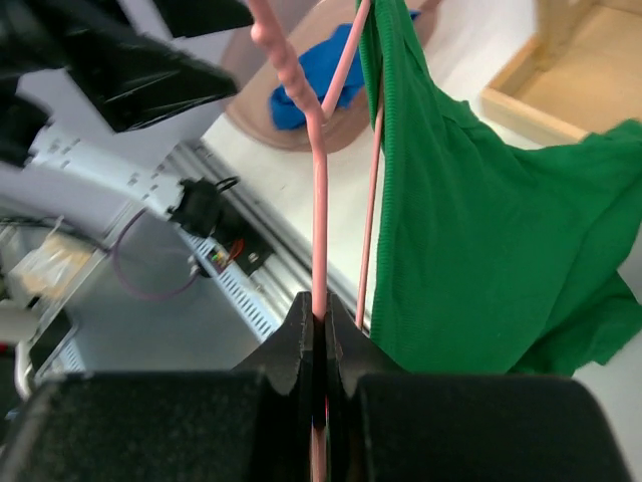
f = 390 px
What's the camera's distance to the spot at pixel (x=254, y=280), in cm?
67.3 cm
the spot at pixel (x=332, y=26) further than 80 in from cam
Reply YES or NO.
NO
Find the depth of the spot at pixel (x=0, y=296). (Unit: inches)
40.1 in
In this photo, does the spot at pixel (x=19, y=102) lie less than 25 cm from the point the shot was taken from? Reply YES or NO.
NO
